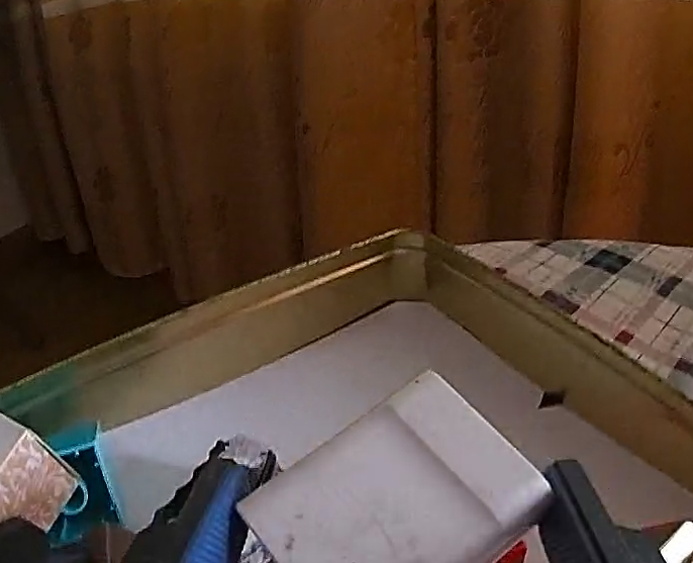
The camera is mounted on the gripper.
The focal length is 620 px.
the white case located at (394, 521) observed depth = 10 centimeters
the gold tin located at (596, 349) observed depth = 22 centimeters
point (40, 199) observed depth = 153 centimeters
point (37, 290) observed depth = 147 centimeters
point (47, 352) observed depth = 126 centimeters
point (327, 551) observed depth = 10 centimeters
